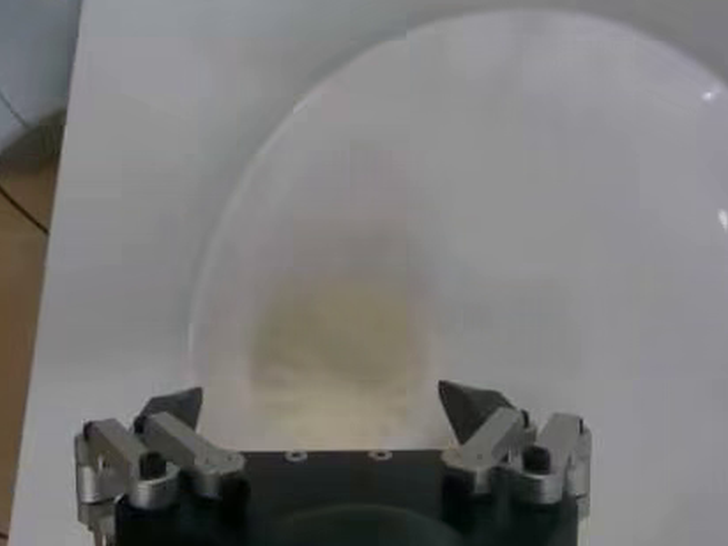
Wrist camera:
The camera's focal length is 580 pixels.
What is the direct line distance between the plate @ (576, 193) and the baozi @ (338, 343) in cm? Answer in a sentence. The direct distance between the plate @ (576, 193) and the baozi @ (338, 343) works out to 13.8 centimeters.
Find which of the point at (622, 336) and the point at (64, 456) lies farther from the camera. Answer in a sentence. Of the point at (622, 336) and the point at (64, 456), the one farther from the camera is the point at (622, 336).
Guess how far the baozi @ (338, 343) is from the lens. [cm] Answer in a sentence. From the viewpoint of this photo, the baozi @ (338, 343) is 27.7 centimeters away.
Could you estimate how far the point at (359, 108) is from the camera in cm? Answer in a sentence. The point at (359, 108) sits 25.9 centimeters from the camera.
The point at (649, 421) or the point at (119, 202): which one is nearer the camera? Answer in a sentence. Checking the point at (649, 421) against the point at (119, 202), the one with less depth is the point at (119, 202).
